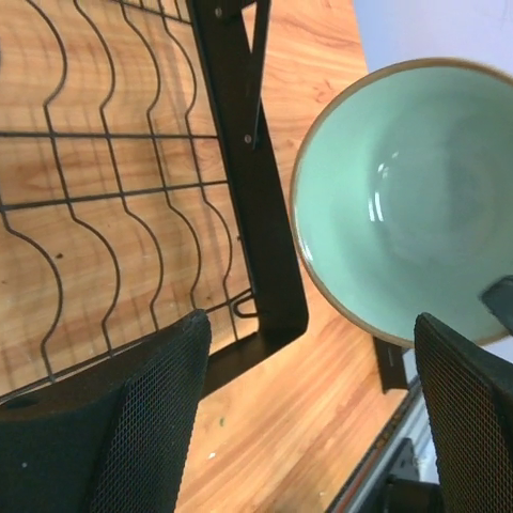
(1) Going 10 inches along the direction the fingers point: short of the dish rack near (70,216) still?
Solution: no
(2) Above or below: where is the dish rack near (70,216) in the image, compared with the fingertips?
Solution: above
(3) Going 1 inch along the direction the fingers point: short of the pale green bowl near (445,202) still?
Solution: yes
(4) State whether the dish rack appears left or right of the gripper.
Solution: left
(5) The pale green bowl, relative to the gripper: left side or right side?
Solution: right
